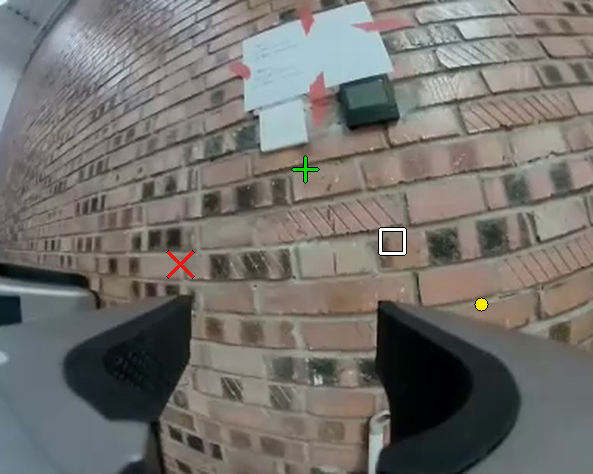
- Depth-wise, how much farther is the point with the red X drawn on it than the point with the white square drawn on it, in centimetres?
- The point with the red X drawn on it is 12.3 cm farther back.
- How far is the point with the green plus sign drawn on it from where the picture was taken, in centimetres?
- Close to 38.0 cm.
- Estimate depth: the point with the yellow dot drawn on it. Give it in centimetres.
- About 29.9 cm.
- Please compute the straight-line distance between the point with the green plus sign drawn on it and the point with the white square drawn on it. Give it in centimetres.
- Straight line: 17.9 cm.
